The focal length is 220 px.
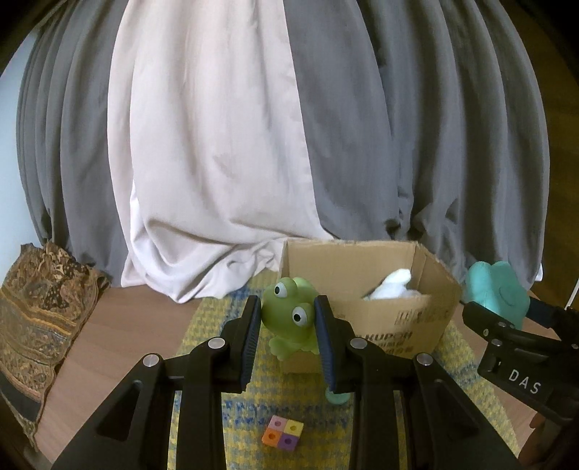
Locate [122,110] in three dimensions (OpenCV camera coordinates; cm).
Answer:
(-36.6, -30.1, 32.4)

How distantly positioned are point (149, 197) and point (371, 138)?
421mm

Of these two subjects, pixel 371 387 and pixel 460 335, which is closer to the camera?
pixel 371 387

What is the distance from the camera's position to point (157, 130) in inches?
11.66

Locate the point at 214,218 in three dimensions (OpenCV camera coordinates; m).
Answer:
(-0.148, -0.054, 0.434)

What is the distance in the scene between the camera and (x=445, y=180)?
0.345 metres

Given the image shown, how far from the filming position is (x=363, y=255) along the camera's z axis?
0.354 m

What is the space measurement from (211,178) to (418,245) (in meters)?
0.409

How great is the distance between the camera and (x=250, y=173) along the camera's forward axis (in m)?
0.407

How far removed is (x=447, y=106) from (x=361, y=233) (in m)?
0.352

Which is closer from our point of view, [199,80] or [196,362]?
[196,362]

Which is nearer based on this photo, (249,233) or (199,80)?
(199,80)

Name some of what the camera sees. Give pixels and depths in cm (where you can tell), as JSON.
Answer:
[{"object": "open cardboard box", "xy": [409, 318], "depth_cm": 22.4}, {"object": "four-coloured block", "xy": [283, 432], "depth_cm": 19.4}, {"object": "patterned cushion", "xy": [36, 325]}, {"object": "green rubber frog", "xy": [289, 318], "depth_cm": 11.6}]

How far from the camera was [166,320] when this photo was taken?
0.393 metres

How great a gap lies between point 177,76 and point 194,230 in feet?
0.996

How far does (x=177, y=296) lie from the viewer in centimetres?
42.4

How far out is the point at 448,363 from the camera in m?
0.261

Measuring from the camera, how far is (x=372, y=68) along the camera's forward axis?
290mm
